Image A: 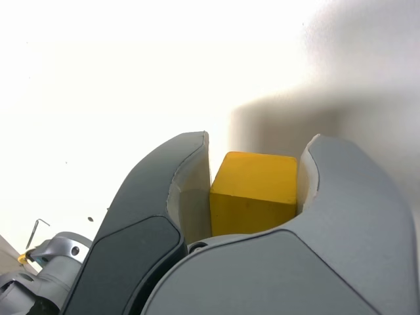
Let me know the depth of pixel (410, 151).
roughly 179 millimetres
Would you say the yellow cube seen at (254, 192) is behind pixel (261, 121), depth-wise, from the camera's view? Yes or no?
no
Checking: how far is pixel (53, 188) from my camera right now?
roughly 324 millimetres
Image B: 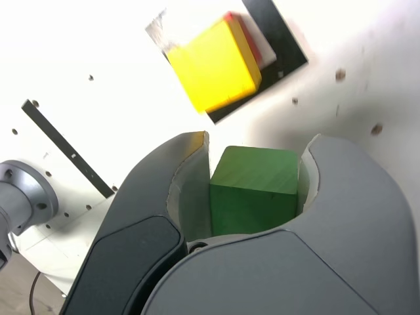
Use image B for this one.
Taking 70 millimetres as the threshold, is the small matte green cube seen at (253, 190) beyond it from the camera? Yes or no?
yes
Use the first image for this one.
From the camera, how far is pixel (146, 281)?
roughly 60 millimetres
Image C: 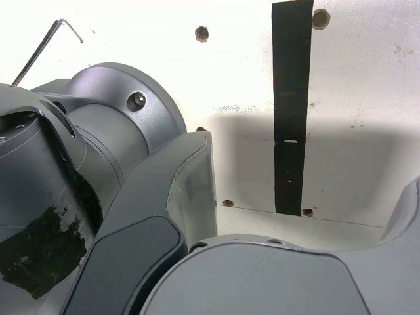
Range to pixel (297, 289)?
roughly 51 millimetres
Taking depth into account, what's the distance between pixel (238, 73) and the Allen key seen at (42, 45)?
roughly 149 millimetres
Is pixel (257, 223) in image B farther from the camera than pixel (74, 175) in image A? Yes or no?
no
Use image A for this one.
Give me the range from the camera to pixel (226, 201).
roughly 118 millimetres
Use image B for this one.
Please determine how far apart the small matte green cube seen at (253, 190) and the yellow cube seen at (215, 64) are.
roughly 75 millimetres
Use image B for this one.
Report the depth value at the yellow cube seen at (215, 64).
roughly 144 millimetres
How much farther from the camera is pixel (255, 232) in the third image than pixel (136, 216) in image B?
158 millimetres
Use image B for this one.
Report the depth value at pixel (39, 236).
roughly 426 millimetres
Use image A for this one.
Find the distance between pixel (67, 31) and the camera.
roughly 208 millimetres
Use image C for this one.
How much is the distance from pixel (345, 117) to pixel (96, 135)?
roughly 148 millimetres
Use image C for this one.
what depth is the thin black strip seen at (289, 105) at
roughly 157 millimetres
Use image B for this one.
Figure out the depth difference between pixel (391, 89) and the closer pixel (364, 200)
roughly 129 millimetres
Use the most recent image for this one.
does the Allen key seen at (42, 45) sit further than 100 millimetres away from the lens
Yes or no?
yes
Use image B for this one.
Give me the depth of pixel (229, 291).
roughly 52 millimetres
